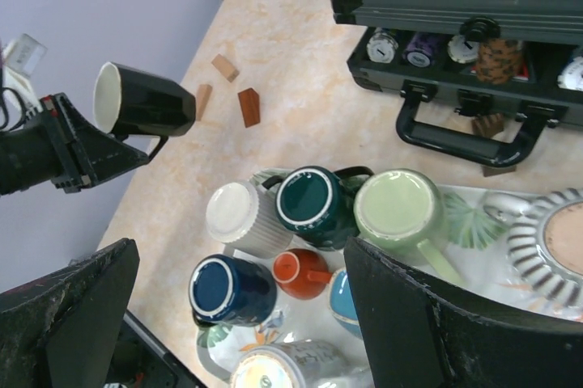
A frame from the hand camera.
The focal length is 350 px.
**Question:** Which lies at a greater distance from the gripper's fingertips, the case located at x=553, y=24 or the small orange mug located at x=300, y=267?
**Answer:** The case.

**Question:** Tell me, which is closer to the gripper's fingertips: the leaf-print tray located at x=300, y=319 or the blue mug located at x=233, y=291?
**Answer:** The blue mug.

